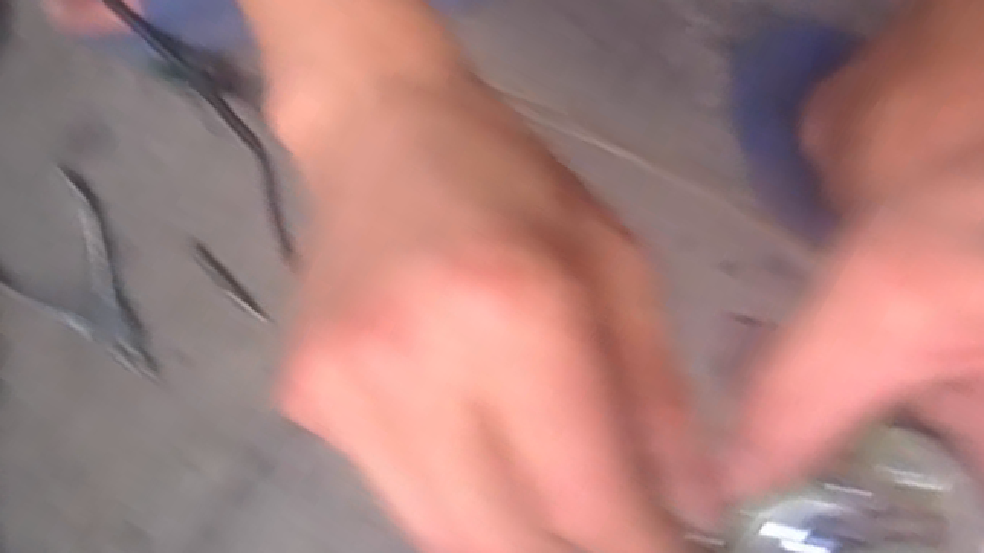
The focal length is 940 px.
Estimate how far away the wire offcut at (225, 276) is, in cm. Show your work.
Edges: (191, 242), (265, 322)
Real size ≈ 5.8 cm
Apparent size = sqrt((265 - 191)^2 + (322 - 242)^2) = 109 px
Distance = focal length * real size / apparent size = 940 * 5.8 / 109 = 50.0 cm
